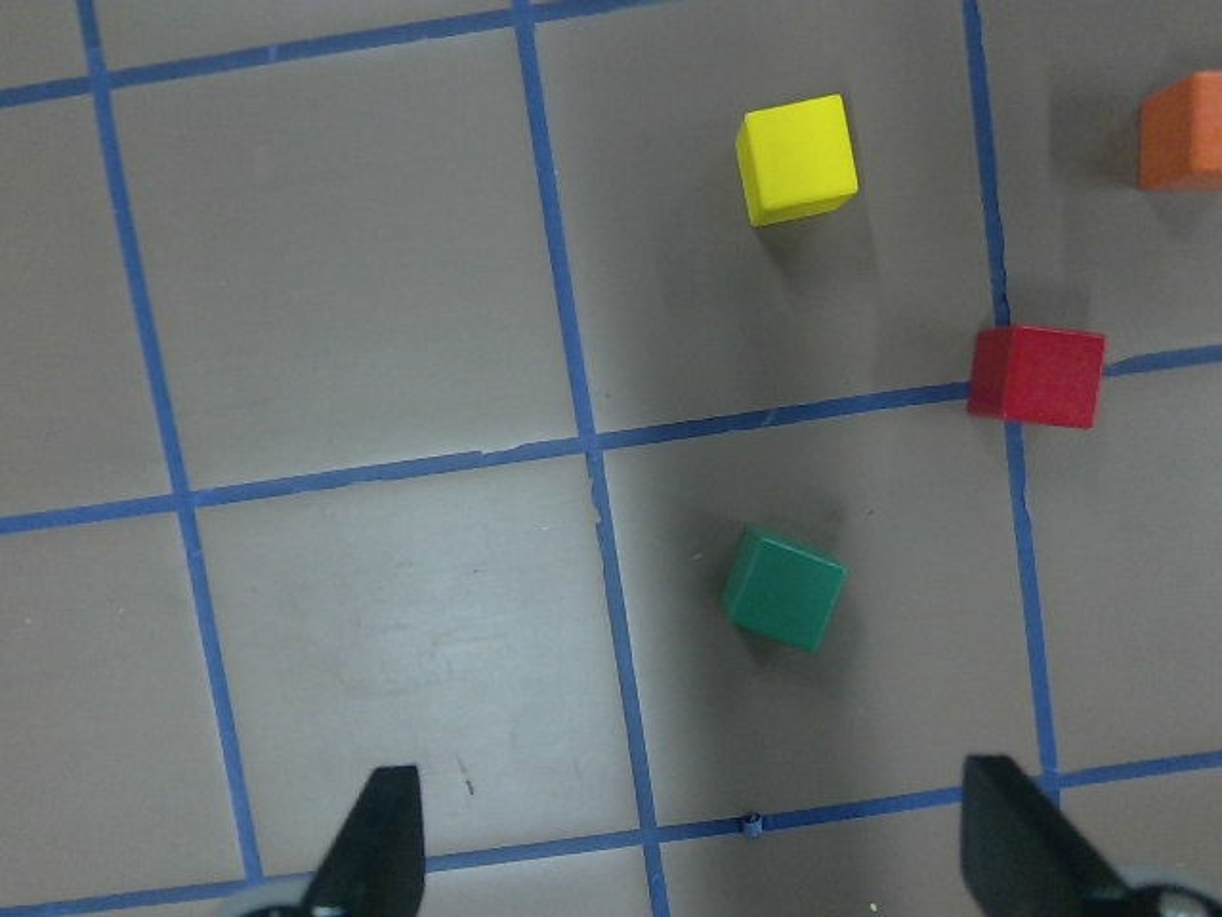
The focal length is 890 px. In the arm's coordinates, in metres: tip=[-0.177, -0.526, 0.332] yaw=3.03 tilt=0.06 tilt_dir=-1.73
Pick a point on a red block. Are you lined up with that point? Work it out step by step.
Red block: at (1033, 373)
Going straight down, the gripper lands at: (641, 526)
Offset right in the image ≈ 0.201 m
Offset up in the image ≈ 0.081 m
Image right, in the arm's axes = (cos(yaw), sin(yaw)) = (cos(3.03), sin(3.03)) = (-0.994, 0.111)
Image up, in the arm's axes = (-sin(yaw), cos(yaw)) = (-0.111, -0.994)
Move = offset right * image right + offset up * image up = 0.201 * (-0.994, 0.111) + 0.081 * (-0.111, -0.994) = (-0.209, -0.058) m
Target = tip + move = (-0.177, -0.526) + (-0.209, -0.058) = (-0.386, -0.584) m
Length of the move = sqrt((-0.209)^2 + (-0.058)^2) = 0.217 m
Lined up (within 0.02 m)? 0.217 >= 0.02, so no
